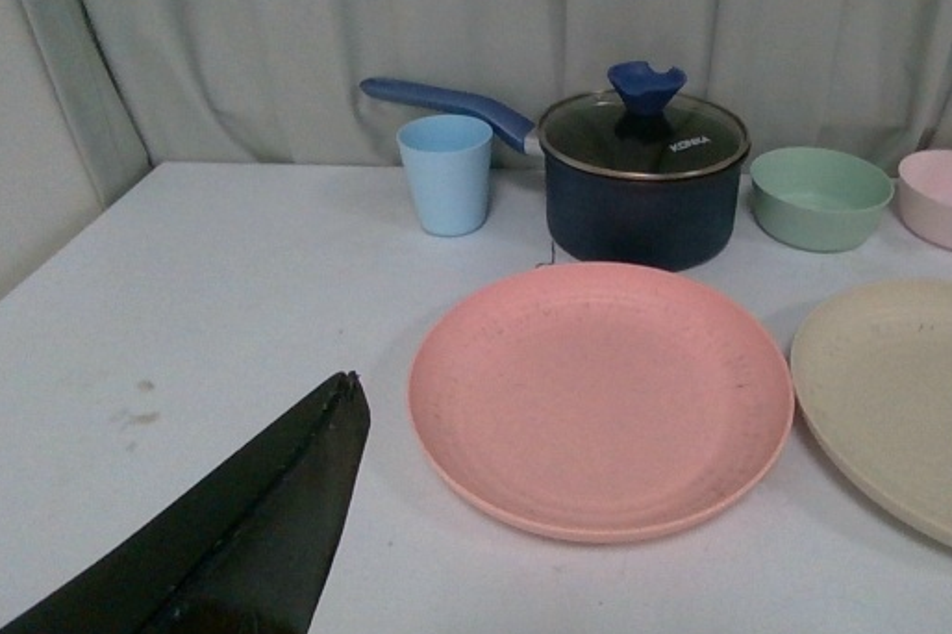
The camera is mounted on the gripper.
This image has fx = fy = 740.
**How wide does the pink plate at (x=601, y=395) measure?**
21.9 centimeters

**How far back from the lens is the pink plate at (x=601, y=395)?**
46.1 centimeters

**Range to the beige plate at (x=901, y=390)?**
46.1 centimeters

**How far do you reckon the beige plate at (x=901, y=390) is from the pink plate at (x=601, y=395)?**
18.8 centimeters

